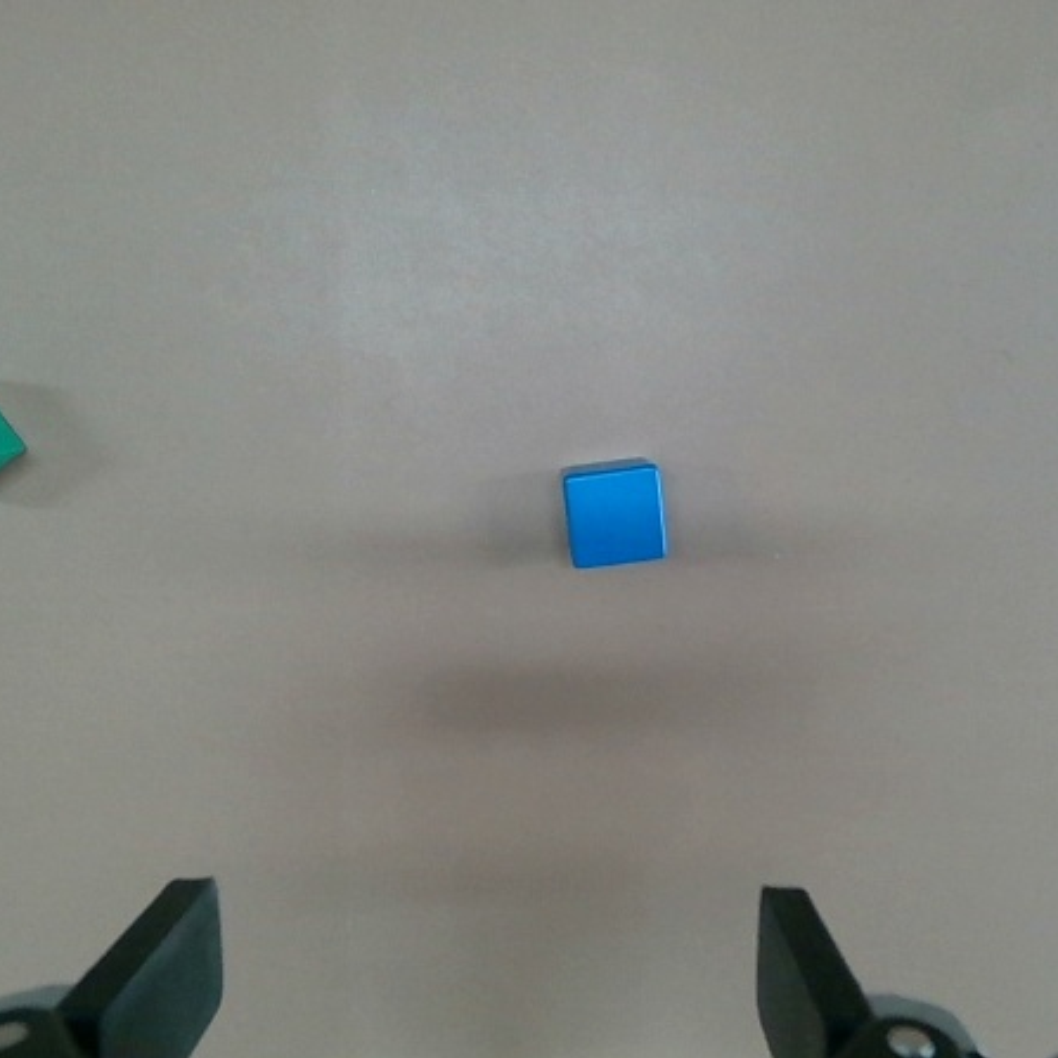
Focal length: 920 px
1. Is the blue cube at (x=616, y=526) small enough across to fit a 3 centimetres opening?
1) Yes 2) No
2)
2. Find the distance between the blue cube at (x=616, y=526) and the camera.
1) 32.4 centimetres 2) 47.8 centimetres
2)
